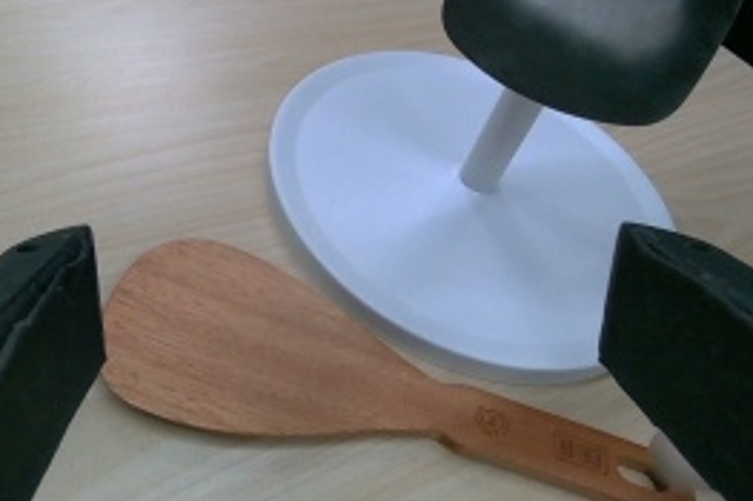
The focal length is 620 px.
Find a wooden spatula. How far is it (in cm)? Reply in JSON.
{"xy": [239, 356], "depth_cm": 22.0}
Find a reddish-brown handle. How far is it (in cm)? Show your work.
Location: (496, 430)
Endpoints: (437, 410), (692, 496)
Size in pixels = √((692 − 437)² + (496 − 410)²) = 269 px
Physical size ≈ 9.4 cm
Depth = focal length × physical size / size in pixels = 620 × 9.4 / 269 = 21.7 cm
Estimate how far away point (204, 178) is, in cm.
28.1
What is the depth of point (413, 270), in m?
0.257
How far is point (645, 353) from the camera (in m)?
0.084
